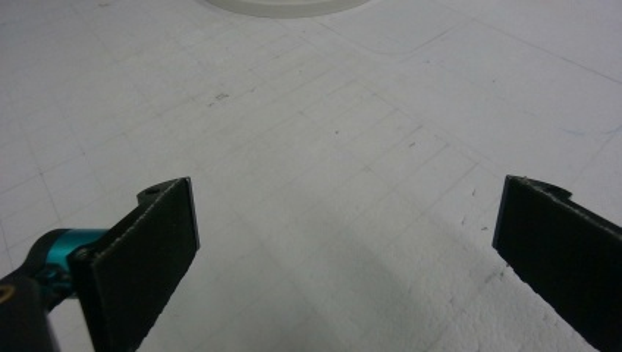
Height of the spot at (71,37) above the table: 0.00 meters
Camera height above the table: 0.14 meters
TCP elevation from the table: 0.04 meters
